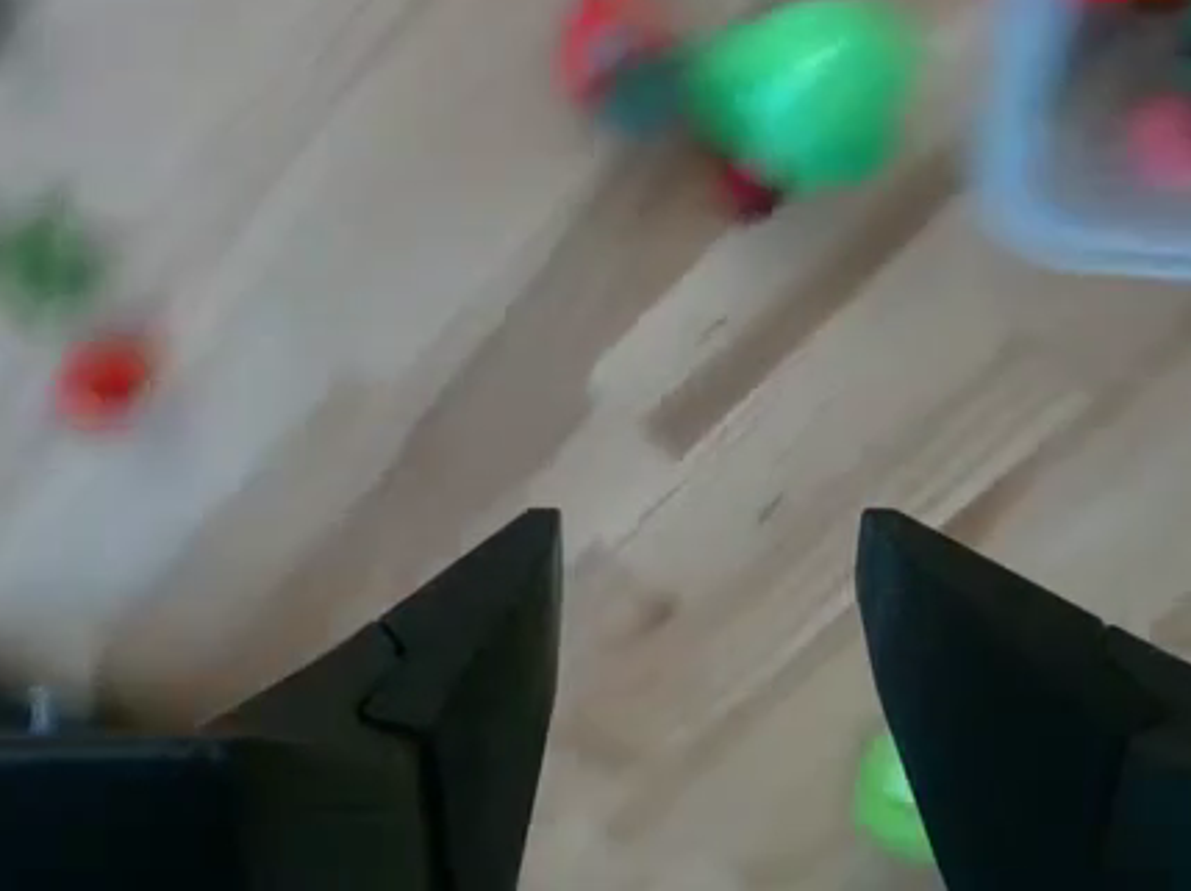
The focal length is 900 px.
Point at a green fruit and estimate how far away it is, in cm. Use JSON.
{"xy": [795, 84], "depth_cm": 26.0}
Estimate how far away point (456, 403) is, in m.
0.33
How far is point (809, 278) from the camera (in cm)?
31.6
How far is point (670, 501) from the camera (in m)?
0.35
